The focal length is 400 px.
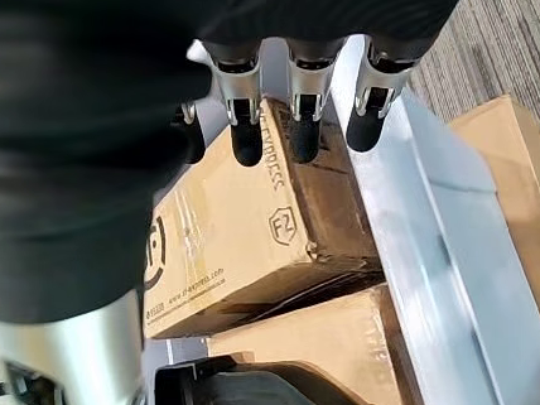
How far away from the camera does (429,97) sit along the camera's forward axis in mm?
722

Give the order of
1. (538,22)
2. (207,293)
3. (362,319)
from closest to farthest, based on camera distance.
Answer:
(362,319) < (207,293) < (538,22)

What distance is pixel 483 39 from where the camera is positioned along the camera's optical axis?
2.212 feet

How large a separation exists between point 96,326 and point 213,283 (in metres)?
0.26

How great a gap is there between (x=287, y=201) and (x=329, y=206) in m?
0.03

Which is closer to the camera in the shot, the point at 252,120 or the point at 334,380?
the point at 252,120

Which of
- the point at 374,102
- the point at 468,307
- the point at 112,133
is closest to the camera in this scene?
the point at 112,133

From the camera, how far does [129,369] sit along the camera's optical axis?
0.08m

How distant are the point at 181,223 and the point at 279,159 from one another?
0.464ft

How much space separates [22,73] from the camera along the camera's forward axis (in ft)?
0.16

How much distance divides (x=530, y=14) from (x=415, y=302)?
26.34 inches

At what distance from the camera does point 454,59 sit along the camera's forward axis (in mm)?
702

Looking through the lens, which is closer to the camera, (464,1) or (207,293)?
(207,293)

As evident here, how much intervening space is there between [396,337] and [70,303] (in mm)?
216

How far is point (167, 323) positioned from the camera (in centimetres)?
39.4

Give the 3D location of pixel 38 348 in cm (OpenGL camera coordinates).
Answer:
(-4.0, -2.6, -7.0)

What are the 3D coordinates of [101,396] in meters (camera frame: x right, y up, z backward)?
(-0.034, -0.039, -0.079)

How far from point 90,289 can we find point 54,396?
0.088ft

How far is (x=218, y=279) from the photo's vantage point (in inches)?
12.53

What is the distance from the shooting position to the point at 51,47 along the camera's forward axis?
48mm

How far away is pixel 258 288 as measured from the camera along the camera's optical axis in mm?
300

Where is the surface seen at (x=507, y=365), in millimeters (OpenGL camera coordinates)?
(125, -86, -199)

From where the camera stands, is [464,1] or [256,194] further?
[464,1]
